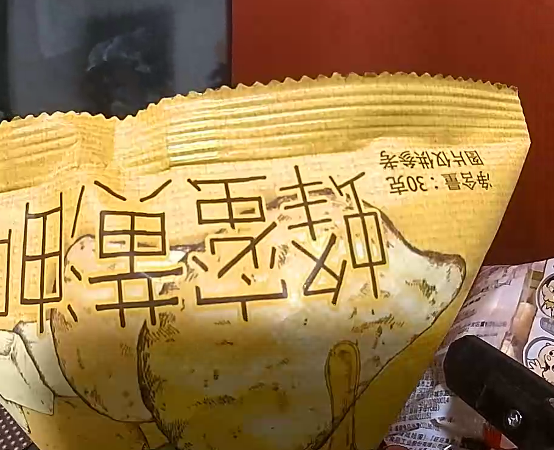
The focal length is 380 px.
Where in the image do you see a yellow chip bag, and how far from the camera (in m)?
(189, 285), 0.056 m

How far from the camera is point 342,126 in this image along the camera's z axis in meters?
0.07

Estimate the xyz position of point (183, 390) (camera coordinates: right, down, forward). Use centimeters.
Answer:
(-1.6, 2.8, 5.8)

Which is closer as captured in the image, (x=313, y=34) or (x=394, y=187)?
(x=394, y=187)

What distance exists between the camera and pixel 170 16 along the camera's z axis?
55.3 cm

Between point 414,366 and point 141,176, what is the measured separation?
63 mm

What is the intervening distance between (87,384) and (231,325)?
0.03 metres

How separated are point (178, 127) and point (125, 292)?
3.2cm

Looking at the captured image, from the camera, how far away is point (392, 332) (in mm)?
63

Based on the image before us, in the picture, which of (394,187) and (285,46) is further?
(285,46)

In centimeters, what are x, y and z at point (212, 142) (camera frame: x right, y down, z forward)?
(-1.1, -1.5, 6.7)

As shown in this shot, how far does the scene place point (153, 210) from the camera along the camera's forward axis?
0.06 m

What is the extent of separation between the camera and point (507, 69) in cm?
46.6

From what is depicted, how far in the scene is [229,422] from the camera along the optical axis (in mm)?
63

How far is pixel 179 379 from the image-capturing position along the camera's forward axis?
0.06m

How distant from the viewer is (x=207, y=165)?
67 millimetres

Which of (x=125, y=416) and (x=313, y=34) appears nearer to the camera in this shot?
(x=125, y=416)

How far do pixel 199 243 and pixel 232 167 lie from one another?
0.053 feet
